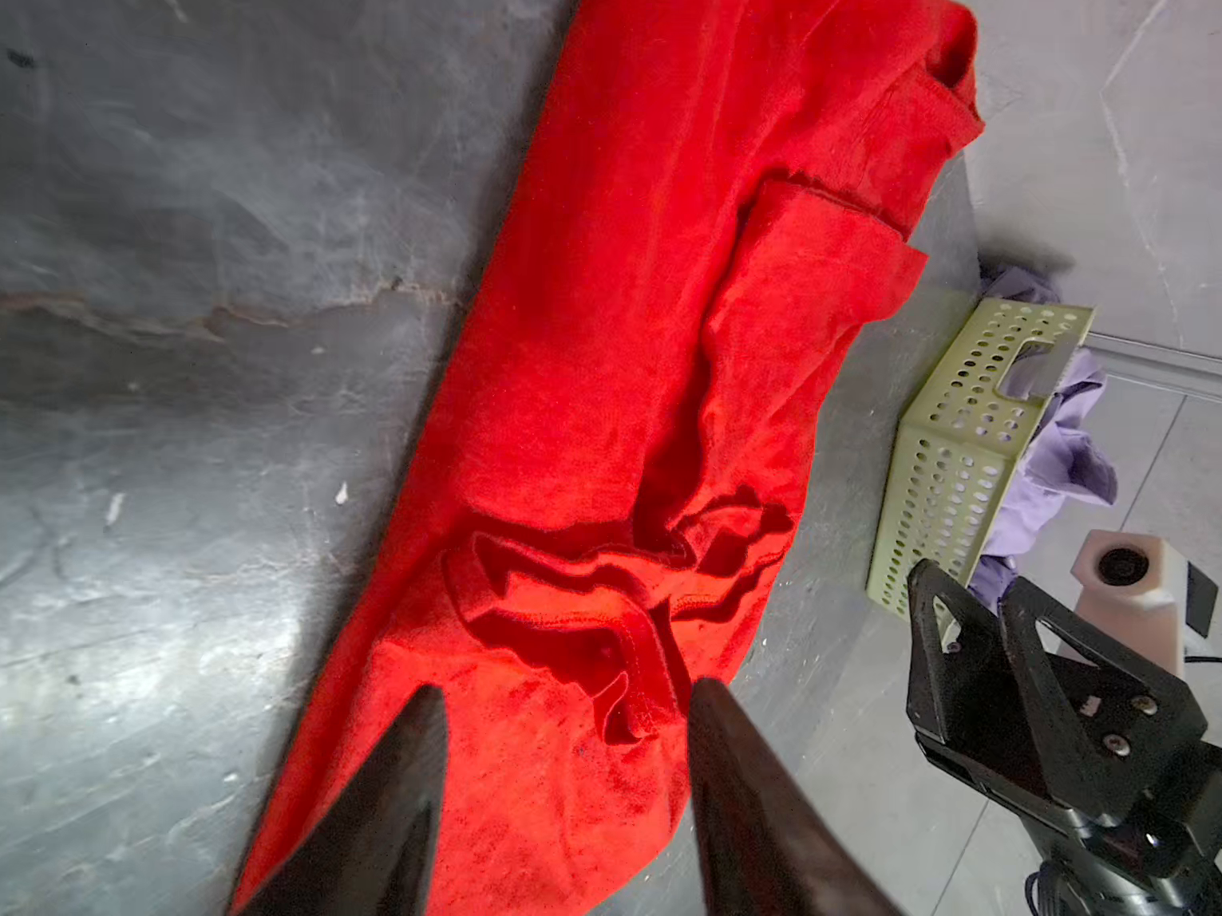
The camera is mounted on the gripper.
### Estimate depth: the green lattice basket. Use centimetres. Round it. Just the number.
43

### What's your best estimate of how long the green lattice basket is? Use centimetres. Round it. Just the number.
32

